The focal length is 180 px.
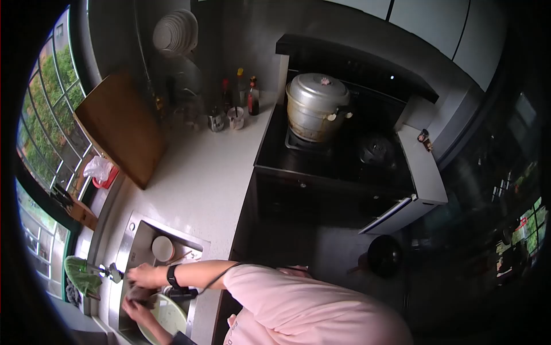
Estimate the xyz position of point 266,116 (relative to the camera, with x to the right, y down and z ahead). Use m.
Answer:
(-0.107, -0.295, 1.012)

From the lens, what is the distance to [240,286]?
0.214 meters

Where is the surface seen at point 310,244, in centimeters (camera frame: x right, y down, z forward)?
(22.1, 64.2, 135.2)

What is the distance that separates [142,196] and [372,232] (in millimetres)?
1611

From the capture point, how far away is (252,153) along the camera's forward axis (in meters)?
0.844

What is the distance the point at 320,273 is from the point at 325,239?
12.11 inches

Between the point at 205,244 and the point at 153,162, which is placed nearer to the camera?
the point at 205,244

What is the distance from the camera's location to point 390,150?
3.044 ft

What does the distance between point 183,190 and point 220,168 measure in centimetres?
20.4

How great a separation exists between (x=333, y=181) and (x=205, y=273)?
0.961m

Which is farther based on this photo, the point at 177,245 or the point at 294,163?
the point at 294,163

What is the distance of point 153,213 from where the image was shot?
599 millimetres

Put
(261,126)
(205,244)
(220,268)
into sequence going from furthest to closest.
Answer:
1. (261,126)
2. (205,244)
3. (220,268)

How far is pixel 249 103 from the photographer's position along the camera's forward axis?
3.119 ft

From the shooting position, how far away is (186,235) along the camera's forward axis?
0.575 meters

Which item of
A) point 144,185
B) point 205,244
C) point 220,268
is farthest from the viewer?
point 144,185

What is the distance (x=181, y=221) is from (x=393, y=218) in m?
1.381

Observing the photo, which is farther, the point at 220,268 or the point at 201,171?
the point at 201,171

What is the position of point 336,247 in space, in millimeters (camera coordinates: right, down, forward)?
(437, 675, 1314)

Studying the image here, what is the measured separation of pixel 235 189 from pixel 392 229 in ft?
4.186

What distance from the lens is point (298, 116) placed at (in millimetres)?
746

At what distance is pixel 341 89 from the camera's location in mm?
692

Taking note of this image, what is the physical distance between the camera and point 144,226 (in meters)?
0.573
